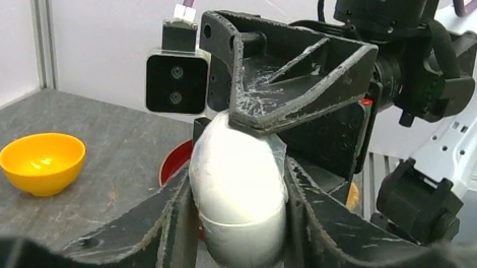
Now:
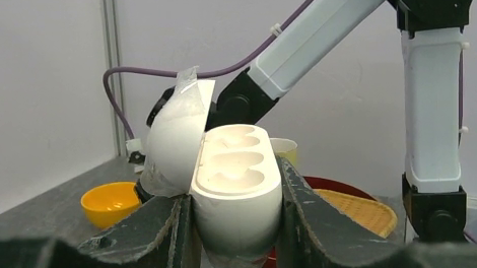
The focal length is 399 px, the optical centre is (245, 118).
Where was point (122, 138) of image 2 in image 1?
[48, 65]
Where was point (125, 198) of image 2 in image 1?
[56, 152]
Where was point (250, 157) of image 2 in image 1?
moved
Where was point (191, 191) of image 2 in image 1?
moved
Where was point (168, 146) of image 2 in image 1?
moved
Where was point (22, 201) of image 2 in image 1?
out of view
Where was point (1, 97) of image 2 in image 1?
out of view
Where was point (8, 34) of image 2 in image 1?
out of view
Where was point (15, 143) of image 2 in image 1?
out of view
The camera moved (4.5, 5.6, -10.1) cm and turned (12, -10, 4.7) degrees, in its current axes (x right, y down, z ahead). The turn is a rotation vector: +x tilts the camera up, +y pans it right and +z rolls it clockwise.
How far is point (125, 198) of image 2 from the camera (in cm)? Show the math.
Match in image 1: (56, 152)
Lens distortion: small
Without the rotation = (56, 152) rotated by (-12, 10, -4.7) degrees = (136, 247)
Disparity in y = 247 - 198 = 49 px
Pixels from centre = 247 - 118 = 129 px
Depth = (focal length * move down - pixels from centre * move ahead) / disparity = (399 * 5.6 - 129 * (-10.1)) / 49 = (2234.4 - (-1302.9)) / 49 = 3537.3 / 49 = 72.2 cm
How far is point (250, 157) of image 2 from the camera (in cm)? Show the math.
Match in image 1: it moved, so can't triangulate
Estimated depth ~ 11.9 cm
